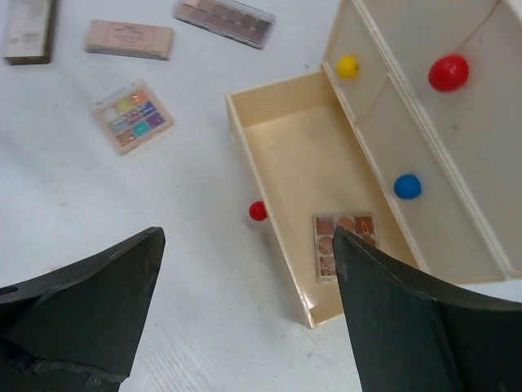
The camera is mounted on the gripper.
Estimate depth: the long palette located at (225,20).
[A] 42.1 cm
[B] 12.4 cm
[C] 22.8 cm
[A] 42.1 cm
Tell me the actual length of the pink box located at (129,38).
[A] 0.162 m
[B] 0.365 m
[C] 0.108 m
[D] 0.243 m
[C] 0.108 m
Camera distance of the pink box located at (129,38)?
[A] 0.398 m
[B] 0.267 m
[A] 0.398 m
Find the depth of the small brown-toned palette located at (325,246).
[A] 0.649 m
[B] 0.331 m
[B] 0.331 m
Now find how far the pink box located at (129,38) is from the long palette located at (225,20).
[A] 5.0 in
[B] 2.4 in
[A] 5.0 in
